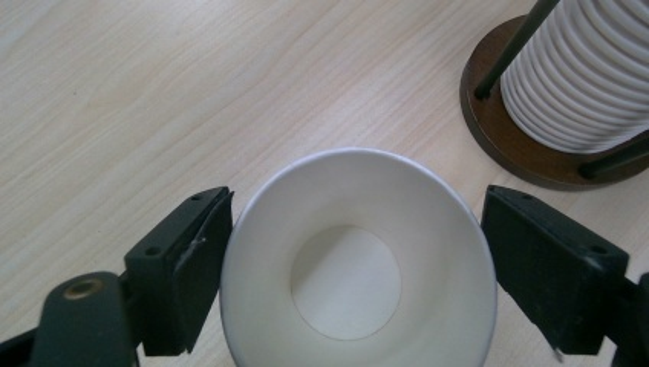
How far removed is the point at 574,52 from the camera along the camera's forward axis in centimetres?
12.5

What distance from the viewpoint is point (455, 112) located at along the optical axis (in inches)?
7.37

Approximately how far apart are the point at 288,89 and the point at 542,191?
0.15 m

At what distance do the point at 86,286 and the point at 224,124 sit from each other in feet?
0.45

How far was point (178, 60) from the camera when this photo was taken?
0.20 meters

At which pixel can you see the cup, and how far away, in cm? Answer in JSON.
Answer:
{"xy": [352, 259], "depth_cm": 16.2}

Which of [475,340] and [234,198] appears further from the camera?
[234,198]

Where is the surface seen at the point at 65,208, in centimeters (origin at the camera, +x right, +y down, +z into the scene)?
(-13.8, 1.3, 17.5)

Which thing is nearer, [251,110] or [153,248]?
[153,248]

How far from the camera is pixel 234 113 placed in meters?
0.19

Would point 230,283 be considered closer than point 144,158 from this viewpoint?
Yes

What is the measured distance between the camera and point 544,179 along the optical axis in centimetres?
16.6

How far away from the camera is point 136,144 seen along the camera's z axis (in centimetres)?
18.4

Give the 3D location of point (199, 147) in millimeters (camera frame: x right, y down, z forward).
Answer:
(-69, -20, 183)

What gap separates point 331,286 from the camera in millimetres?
160

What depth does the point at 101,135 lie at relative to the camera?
0.611 ft

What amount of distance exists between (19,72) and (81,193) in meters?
0.09

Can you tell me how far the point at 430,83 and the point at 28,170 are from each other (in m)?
0.23
